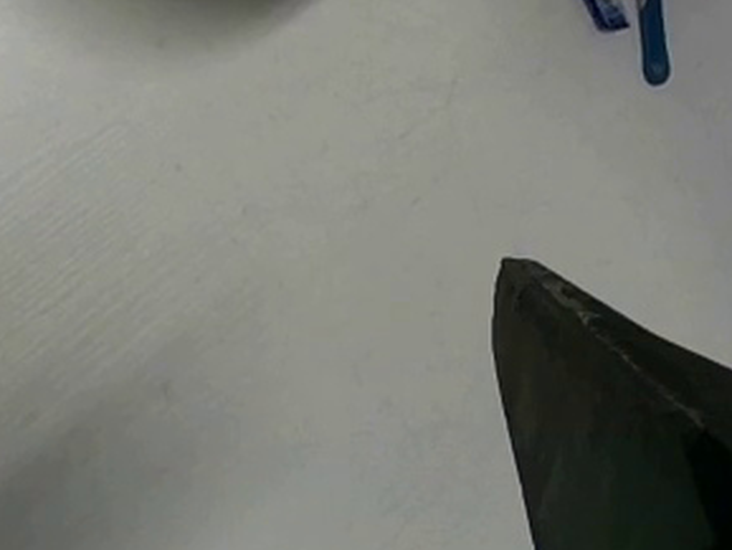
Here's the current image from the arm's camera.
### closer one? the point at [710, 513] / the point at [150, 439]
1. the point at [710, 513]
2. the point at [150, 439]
1

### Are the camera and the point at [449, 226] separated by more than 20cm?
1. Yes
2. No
1

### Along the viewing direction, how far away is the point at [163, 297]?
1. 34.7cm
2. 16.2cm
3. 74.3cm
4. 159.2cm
1

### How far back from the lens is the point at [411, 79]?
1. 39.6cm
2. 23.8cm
1

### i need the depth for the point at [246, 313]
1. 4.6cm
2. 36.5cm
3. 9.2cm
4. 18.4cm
2

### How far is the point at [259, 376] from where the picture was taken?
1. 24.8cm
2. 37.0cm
2

